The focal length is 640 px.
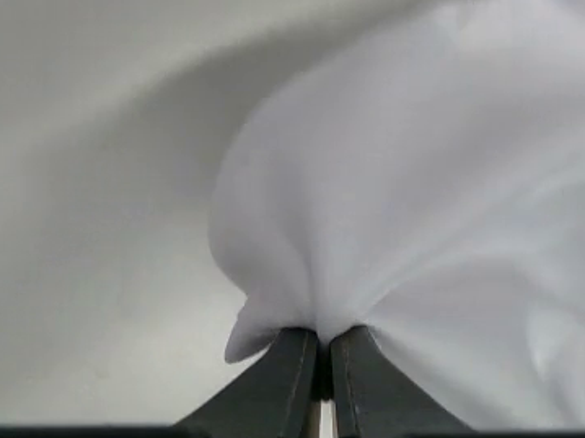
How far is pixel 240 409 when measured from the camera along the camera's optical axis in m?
0.083

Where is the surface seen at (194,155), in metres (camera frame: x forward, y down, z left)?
(0.339, -0.033, 0.051)

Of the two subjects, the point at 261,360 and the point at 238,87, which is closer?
the point at 261,360

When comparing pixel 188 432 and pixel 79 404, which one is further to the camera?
pixel 79 404

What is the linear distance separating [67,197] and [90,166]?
0.019 metres

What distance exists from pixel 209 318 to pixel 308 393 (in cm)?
26.7

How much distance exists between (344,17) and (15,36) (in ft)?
0.548

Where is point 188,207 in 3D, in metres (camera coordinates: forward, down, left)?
(0.341, -0.006, 0.054)

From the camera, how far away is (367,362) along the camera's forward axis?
101mm

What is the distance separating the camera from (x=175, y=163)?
337 millimetres

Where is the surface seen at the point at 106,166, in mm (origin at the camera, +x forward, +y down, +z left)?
(328, -26, 93)

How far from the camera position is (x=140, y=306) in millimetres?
339

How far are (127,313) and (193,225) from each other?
57 millimetres

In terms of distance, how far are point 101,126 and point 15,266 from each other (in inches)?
3.18

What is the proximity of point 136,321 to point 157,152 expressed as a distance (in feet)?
0.292

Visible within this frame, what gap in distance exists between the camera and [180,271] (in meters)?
0.343

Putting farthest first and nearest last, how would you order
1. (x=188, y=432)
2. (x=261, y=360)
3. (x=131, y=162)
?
(x=131, y=162) → (x=261, y=360) → (x=188, y=432)

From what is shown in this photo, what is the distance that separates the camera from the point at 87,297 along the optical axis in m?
0.332

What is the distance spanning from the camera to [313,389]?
91 millimetres

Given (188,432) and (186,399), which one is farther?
(186,399)

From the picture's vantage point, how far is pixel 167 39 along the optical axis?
0.330 m

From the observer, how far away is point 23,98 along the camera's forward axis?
1.031 ft

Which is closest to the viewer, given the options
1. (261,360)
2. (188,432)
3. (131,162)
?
(188,432)
